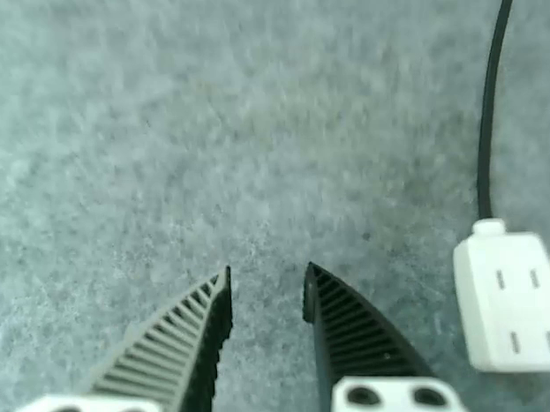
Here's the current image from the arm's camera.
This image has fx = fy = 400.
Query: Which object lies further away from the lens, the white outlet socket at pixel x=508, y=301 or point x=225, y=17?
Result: point x=225, y=17
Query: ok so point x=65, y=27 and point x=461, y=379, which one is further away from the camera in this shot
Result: point x=65, y=27
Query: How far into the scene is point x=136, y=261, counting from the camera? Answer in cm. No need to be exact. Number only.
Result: 16
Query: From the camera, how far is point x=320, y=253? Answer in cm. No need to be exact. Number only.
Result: 16
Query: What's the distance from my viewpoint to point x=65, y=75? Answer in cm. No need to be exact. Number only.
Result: 18
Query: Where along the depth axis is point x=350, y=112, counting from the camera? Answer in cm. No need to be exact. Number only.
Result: 17
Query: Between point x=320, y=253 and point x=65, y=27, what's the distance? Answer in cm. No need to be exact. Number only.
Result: 15
